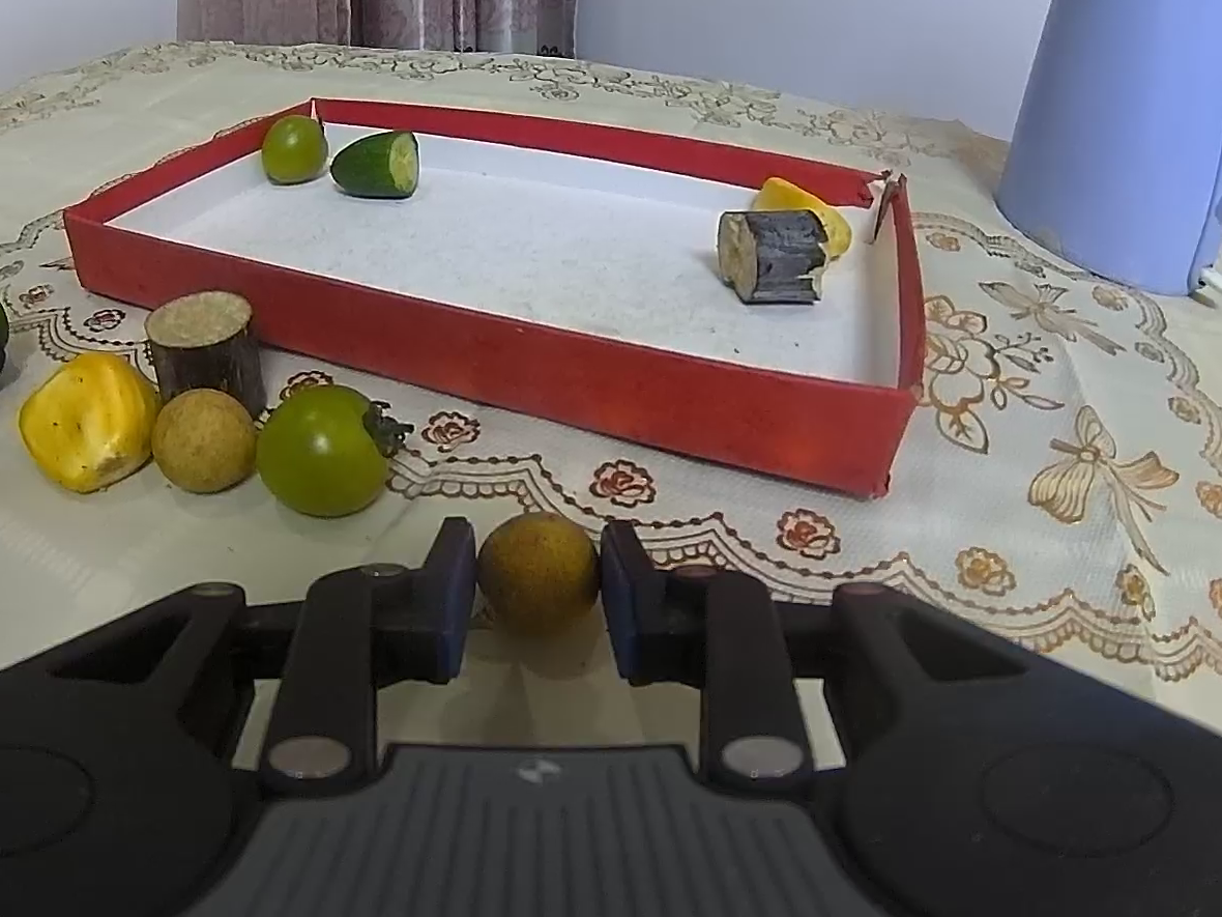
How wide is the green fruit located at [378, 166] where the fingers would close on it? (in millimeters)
30 mm.
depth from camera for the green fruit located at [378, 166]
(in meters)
0.347 m.
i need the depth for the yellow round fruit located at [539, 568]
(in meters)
0.128 m.
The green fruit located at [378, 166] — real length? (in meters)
0.042 m.
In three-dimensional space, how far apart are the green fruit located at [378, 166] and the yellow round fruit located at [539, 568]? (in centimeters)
26.1 cm.
